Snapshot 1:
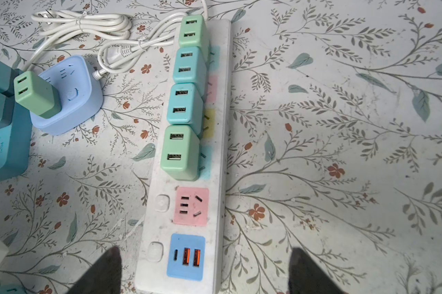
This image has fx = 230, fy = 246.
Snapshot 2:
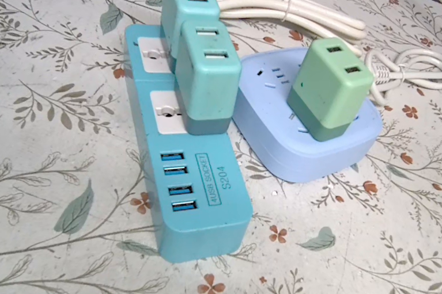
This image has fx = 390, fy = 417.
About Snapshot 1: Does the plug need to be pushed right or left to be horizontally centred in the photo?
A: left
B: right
B
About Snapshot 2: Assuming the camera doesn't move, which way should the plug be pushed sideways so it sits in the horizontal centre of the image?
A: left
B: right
A
